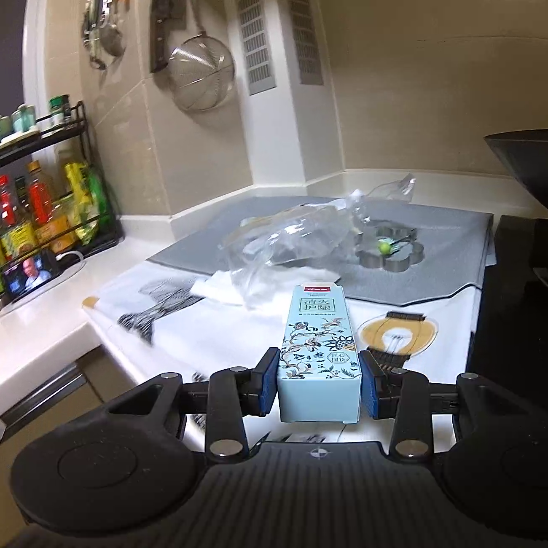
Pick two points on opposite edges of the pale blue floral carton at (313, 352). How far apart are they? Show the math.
Real size ≈ 3.4 cm
Edge pixels: (280, 351), (357, 354)
Apparent size = √((357 - 280)² + (354 - 351)²) = 77 px
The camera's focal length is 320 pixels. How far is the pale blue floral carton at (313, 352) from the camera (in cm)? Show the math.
Depth = focal length · real size / apparent size = 320 · 3.4 / 77 = 14.1 cm
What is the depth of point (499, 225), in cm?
42.1
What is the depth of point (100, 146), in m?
0.633
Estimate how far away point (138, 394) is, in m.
0.076
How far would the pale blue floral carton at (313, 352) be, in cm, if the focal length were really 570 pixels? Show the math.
Depth = focal length · real size / apparent size = 570 · 3.4 / 77 = 25.2 cm
